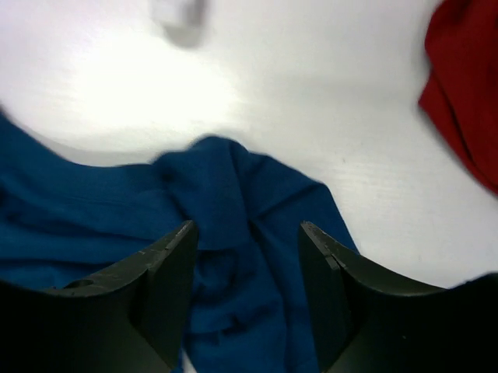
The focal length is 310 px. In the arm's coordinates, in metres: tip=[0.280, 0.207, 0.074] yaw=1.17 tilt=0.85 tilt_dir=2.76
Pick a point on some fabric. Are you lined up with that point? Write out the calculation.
Fabric: pixel (73, 219)
Where the gripper would land if lowered vertically: (249, 214)
Error right in the picture: about -0.122 m
Error up in the picture: about -0.003 m
Picture right, in the arm's axes = (cos(yaw), sin(yaw)) = (cos(1.17), sin(1.17)) = (0.390, 0.921)
Picture up, in the arm's axes = (-sin(yaw), cos(yaw)) = (-0.921, 0.390)
Move = error right * picture right + error up * picture up = -0.122 * (0.390, 0.921) + (-0.003) * (-0.921, 0.390) = (-0.045, -0.114) m
New position = tip + move = (0.280, 0.207) + (-0.045, -0.114) = (0.235, 0.093) m
Distance to move = sqrt((-0.045)^2 + (-0.114)^2) = 0.123 m
Lined up (within 0.02 m)? 0.123 >= 0.02, so no
